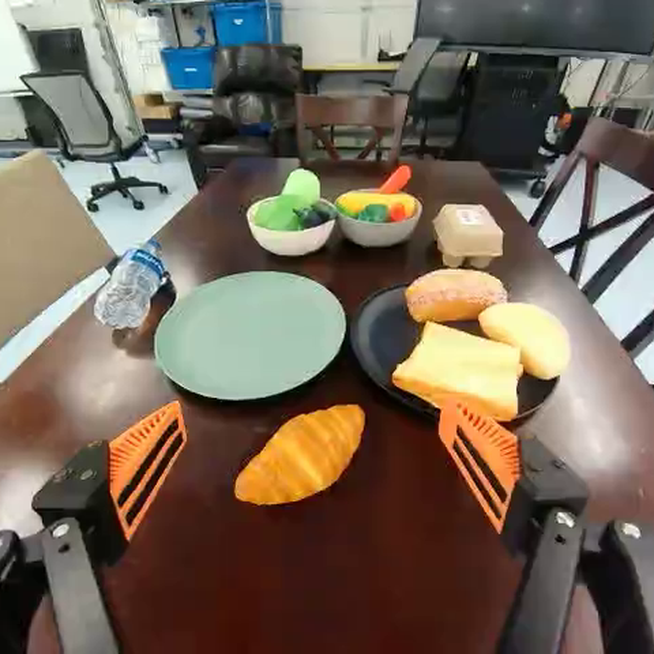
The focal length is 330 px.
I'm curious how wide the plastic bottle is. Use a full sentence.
The width across the plastic bottle works out to 6.4 cm.
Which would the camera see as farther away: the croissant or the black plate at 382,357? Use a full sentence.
When the croissant and the black plate at 382,357 are compared by camera distance, the farther is the black plate.
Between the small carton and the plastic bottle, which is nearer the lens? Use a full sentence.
Of the two, the plastic bottle and the small carton, the one nearest the camera is the plastic bottle.
